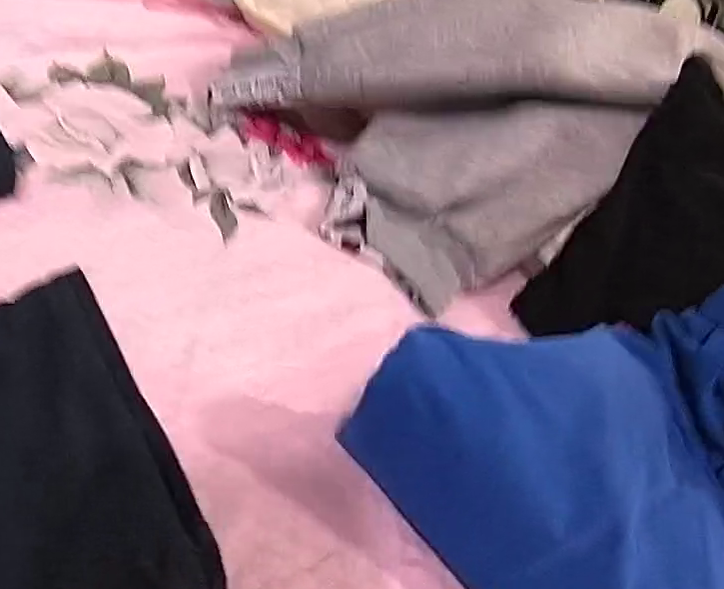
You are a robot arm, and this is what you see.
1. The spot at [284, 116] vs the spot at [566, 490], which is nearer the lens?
the spot at [566, 490]
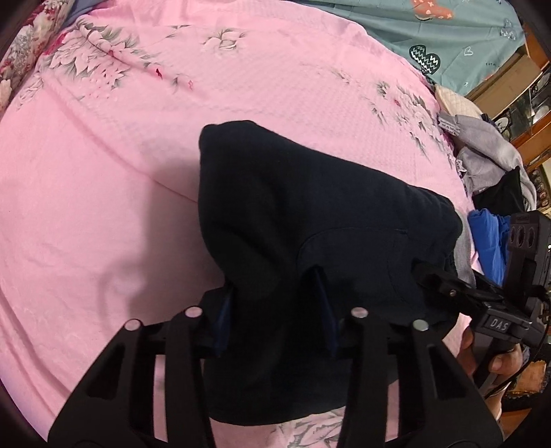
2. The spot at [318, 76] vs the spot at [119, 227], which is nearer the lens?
the spot at [119, 227]
